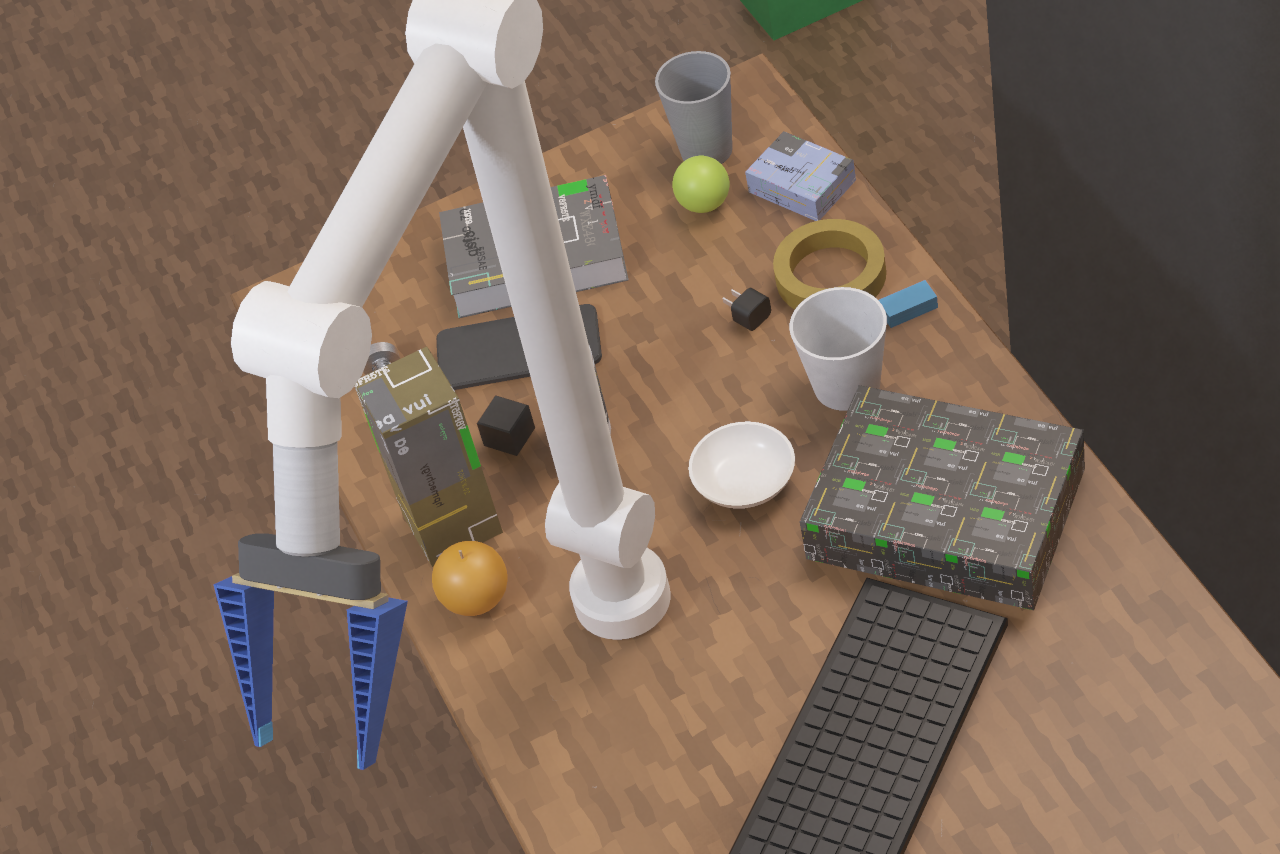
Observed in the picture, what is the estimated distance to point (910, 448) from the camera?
7.350ft

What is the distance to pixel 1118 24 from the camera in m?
2.503

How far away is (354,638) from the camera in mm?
1760

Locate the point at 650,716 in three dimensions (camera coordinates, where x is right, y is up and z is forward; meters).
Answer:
(0.009, -0.247, 2.172)

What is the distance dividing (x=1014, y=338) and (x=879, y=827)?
1.268 m

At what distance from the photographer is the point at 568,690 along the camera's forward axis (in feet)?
7.227

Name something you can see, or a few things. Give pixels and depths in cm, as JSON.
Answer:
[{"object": "ball", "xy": [701, 184], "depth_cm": 250.3}, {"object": "plug", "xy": [749, 308], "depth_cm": 241.6}]

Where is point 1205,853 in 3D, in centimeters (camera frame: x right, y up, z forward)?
(44.7, -33.7, 200.7)

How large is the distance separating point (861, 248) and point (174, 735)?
47.75 inches

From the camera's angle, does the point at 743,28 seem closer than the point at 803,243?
No

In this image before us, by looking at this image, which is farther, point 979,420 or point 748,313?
point 748,313

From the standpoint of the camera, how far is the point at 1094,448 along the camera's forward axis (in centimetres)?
311.2

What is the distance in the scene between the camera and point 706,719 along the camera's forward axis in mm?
2161

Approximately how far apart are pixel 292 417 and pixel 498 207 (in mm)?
236

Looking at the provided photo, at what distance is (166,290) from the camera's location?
12.121 feet

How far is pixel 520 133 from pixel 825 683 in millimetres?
596

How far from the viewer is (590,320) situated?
2.465m

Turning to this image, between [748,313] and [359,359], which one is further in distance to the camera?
[748,313]
